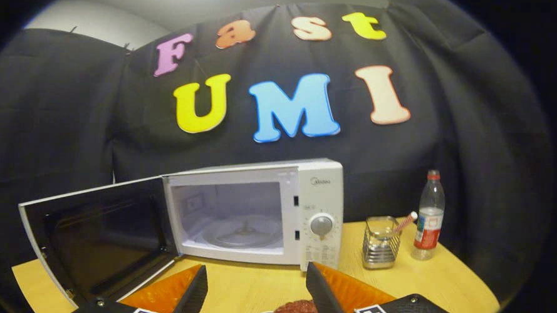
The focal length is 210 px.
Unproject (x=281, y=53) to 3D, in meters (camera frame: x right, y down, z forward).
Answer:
(0.028, -0.549, 0.838)

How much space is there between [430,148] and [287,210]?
591 millimetres

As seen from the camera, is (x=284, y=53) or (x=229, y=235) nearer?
(x=229, y=235)

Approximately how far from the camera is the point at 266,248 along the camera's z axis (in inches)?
15.49

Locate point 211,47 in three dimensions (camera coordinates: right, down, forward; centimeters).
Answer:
(-33.1, -69.8, 92.4)

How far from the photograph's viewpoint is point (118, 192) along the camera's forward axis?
294 millimetres

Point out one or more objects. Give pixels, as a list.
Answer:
- desk (432, 278)

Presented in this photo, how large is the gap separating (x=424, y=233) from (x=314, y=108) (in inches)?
24.29

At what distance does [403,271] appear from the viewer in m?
0.280

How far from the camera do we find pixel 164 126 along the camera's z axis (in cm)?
88.9

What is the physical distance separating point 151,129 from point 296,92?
0.727 m

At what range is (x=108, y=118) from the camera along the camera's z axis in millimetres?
880

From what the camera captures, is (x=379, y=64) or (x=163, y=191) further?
(x=379, y=64)

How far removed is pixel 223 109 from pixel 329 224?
0.717m

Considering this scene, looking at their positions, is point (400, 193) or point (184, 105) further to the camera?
point (184, 105)

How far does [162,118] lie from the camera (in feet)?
2.944

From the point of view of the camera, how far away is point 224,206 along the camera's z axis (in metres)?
0.679

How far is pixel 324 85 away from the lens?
0.772 metres
